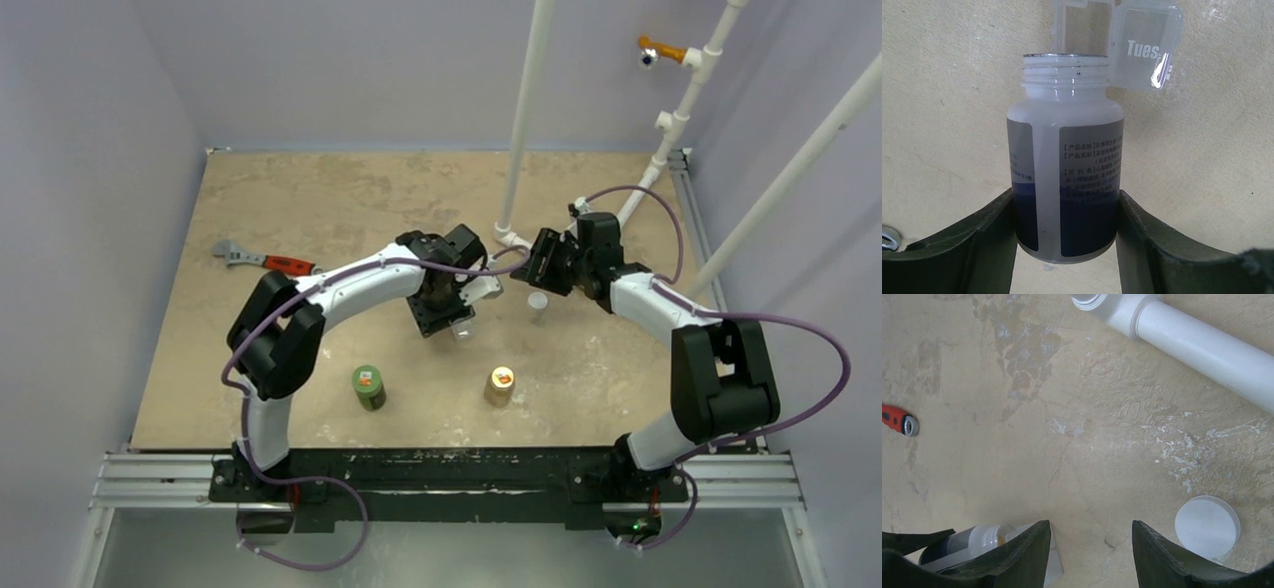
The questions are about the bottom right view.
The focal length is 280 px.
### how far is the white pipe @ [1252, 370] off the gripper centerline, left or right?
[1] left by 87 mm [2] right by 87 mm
[2] right by 87 mm

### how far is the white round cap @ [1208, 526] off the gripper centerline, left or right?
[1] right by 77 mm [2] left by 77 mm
[1] right by 77 mm

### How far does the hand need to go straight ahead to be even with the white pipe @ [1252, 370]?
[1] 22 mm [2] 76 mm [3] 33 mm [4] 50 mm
[4] 50 mm

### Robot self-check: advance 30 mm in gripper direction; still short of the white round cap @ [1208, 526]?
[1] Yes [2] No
[2] No

